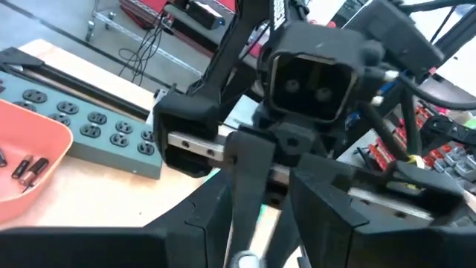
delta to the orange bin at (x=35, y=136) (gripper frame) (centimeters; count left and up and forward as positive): 33.1, -7.2, 25.2
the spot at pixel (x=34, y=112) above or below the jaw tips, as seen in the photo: above
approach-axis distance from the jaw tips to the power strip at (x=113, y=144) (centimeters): 31.9
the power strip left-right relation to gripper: left
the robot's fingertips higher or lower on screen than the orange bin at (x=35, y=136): lower
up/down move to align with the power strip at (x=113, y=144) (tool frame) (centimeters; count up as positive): -11.1
